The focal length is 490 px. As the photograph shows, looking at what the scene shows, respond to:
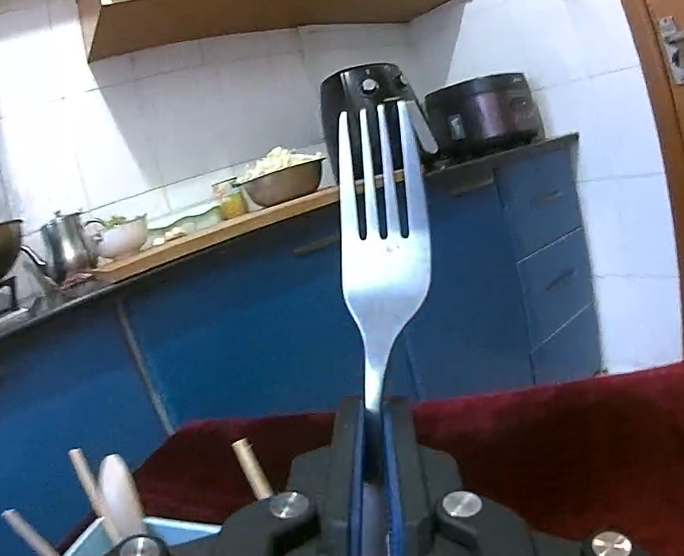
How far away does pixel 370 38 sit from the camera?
4.876ft

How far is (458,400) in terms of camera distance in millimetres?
445

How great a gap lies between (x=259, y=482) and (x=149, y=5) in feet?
3.331

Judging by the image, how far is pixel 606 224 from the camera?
1.264 meters

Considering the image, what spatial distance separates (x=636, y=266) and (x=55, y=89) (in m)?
1.637

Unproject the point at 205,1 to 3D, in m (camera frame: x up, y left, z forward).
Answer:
(0.624, 0.315, 0.942)

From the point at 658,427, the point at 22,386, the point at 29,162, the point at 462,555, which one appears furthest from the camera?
the point at 29,162

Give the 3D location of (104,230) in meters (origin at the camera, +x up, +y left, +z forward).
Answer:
(0.091, 0.450, 0.838)

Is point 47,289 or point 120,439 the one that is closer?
point 120,439

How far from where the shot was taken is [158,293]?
0.667 meters

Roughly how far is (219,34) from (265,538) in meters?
1.370

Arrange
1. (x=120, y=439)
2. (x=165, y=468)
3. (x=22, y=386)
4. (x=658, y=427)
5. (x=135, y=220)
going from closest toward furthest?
(x=658, y=427), (x=165, y=468), (x=22, y=386), (x=120, y=439), (x=135, y=220)

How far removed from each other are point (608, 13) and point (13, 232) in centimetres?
145.9

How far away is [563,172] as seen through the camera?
1250 millimetres

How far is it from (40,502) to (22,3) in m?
1.139

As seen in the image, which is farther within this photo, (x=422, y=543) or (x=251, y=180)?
(x=251, y=180)

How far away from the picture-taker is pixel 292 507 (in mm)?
73

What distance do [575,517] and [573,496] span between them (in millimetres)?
21

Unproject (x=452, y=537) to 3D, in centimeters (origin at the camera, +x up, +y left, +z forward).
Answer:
(-4.1, -1.7, 6.7)

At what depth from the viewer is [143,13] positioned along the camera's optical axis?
0.881 metres

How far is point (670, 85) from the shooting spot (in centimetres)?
95.7

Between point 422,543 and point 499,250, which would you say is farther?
point 499,250

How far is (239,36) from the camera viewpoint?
124.0cm
